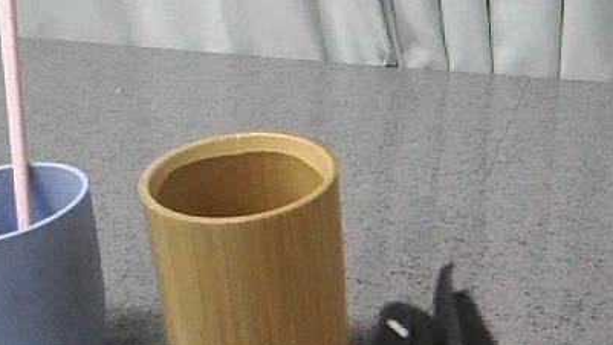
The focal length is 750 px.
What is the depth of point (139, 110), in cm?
73.1
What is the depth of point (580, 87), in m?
0.766
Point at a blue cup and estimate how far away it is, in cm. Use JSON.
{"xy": [17, 295], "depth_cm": 33.4}
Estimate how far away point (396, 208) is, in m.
0.550
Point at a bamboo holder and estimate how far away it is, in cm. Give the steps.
Location: (286, 261)
Edges: (162, 308), (345, 294)
Span in pixels = √((345 − 162)² + (308 − 294)²) = 184 px
True span ≈ 7.7 cm
Depth = focal length × true span ÷ span in pixels = 750 × 7.7 ÷ 184 = 31.4 cm
